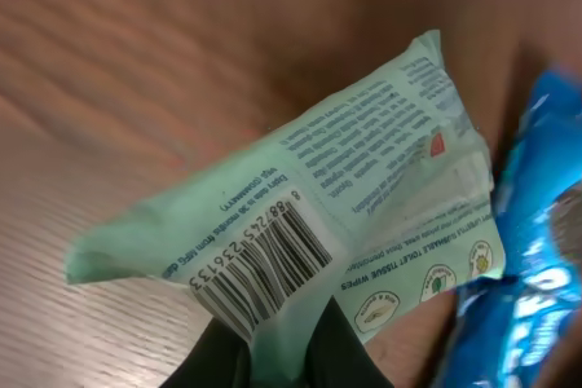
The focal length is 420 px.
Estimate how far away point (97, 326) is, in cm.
19.5
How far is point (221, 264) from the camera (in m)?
0.068
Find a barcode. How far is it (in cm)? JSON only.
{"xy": [280, 259], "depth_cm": 7.0}
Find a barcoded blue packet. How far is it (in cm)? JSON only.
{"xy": [340, 212], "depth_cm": 7.6}
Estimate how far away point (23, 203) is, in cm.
19.1
